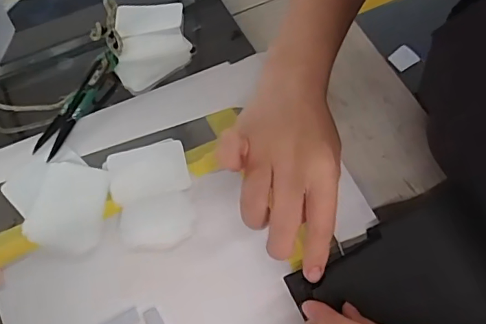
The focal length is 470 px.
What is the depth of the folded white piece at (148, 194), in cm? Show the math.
Edges: (140, 147), (166, 248)
Physical size ≈ 8.1 cm
Size in pixels = √((166 − 140)² + (248 − 147)²) = 104 px
Depth = focal length × physical size / size in pixels = 470 × 8.1 / 104 = 36.6 cm
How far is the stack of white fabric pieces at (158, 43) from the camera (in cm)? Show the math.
Edges: (136, 5), (136, 94)
Physical size ≈ 7.9 cm
Size in pixels = 94 − 5 = 89 px
Depth = focal length × physical size / size in pixels = 470 × 7.9 / 89 = 41.7 cm
